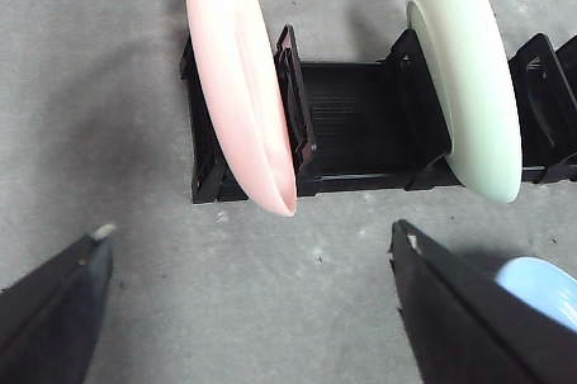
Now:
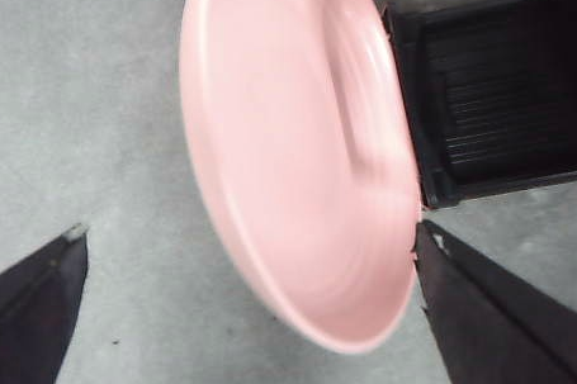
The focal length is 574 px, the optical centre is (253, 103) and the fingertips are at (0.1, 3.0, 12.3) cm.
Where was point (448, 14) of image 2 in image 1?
[313, 64]
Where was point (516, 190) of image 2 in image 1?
[354, 189]
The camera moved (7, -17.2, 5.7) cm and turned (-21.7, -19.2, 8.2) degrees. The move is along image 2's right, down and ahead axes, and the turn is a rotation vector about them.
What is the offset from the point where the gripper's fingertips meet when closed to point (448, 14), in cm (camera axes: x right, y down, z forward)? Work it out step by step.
Match in image 1: (313, 64)
Lens distortion: small
Corrected for the turn = (313, 64) rotated by (21.7, 19.2, -8.2) degrees = (519, -217)
Disparity in y = -217 − 14 = -231 px
Pixels from centre = -217 − 103 = -320 px
Depth = (focal length × move down − pixels from centre × move ahead) / disparity = (574 × (-17.2) − (-320) × 5.7) / (-231) = (-9872.8 − (-1824)) / (-231) = -8048.8 / (-231) = 34.8 cm
Right of the camera = (x − centre x) × depth / focal length = (448 − 253) × 34.8 / 574 = 11.8 cm
Down from the camera = (y − centre y) × depth / focal length = (14 − 103) × 34.8 / 574 = -5.4 cm
From the fingertips = (right, down, depth) − fingertips = (11.8, -5.4, 34.8) − (0.1, 3.0, 12.3) = (11.7, -8.4, 22.5) cm
Between the fingers? no
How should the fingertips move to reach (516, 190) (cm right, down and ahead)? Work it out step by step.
Match in image 1: (354, 189)
Lens distortion: small
Corrected for the turn = (354, 189) rotated by (21.7, 19.2, -8.2) degrees = (577, -70)
Disparity in y = -70 − 190 = -260 px
Pixels from centre = -70 − 103 = -173 px
Depth = (focal length × move down − pixels from centre × move ahead) / disparity = (574 × (-17.2) − (-173) × 5.7) / (-260) = (-9872.8 − (-986.1)) / (-260) = -8886.7 / (-260) = 34.2 cm
Right of the camera = (x − centre x) × depth / focal length = (516 − 253) × 34.2 / 574 = 15.7 cm
Down from the camera = (y − centre y) × depth / focal length = (190 − 103) × 34.2 / 574 = 5.2 cm
From the fingertips = (right, down, depth) − fingertips = (15.7, 5.2, 34.2) − (0.1, 3.0, 12.3) = (15.6, 2.2, 21.9) cm
Between the fingers? no
